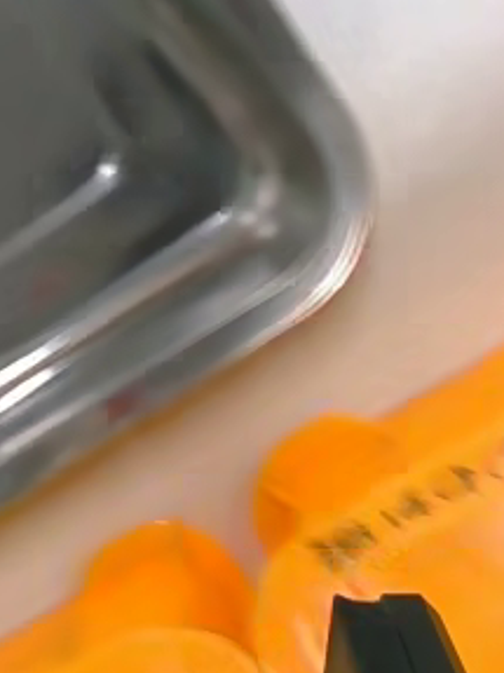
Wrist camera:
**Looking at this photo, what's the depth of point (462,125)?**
Approx. 26.5 cm

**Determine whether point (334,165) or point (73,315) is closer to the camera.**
Point (334,165)

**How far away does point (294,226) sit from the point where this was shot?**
Approx. 25.1 cm

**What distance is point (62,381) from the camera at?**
Approx. 27.0 cm

